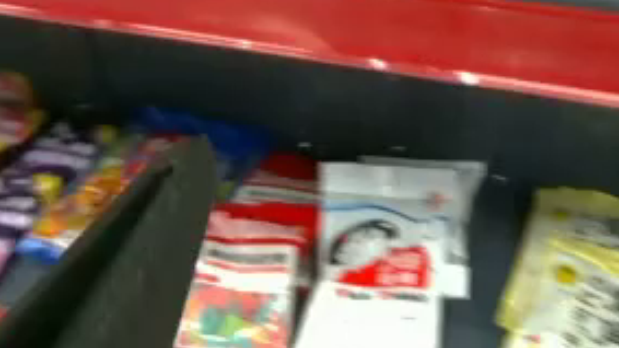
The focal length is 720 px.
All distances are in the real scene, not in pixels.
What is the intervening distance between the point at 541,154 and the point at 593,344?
0.738ft

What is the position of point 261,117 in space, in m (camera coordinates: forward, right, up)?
(0.885, -0.052, 0.067)

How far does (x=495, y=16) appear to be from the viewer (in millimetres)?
314

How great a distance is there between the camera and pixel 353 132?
0.84 m

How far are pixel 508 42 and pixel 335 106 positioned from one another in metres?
0.51

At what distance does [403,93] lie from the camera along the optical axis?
77.5 centimetres

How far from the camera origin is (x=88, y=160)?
0.90 metres

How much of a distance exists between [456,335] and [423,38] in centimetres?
40.3

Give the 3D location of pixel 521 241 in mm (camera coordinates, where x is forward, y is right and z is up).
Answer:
(735, 225, -72)

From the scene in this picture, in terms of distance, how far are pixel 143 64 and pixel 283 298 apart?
1.204 feet

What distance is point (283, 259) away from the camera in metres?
0.71

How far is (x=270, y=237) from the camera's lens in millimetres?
733

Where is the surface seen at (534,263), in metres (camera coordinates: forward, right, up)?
(0.687, 0.224, -0.090)

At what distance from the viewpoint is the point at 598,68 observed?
0.30 m

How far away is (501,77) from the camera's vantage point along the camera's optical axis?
0.32m

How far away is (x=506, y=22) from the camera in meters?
0.31
